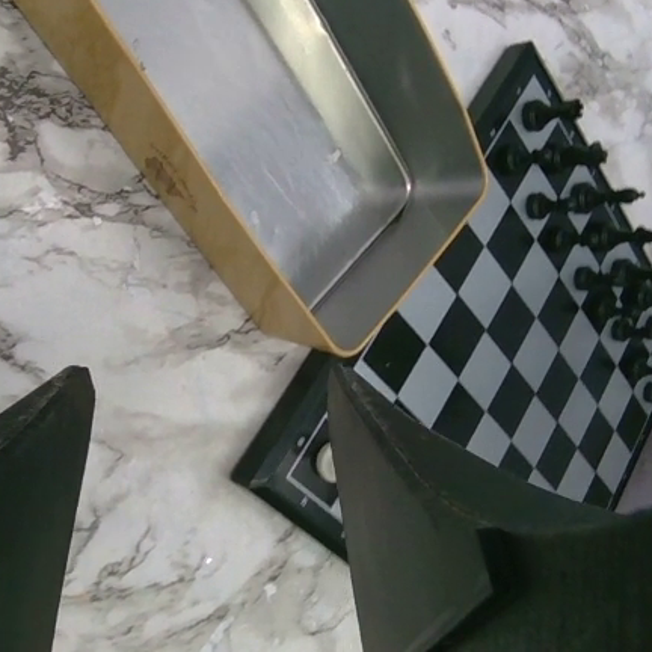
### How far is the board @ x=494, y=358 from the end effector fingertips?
255 mm.

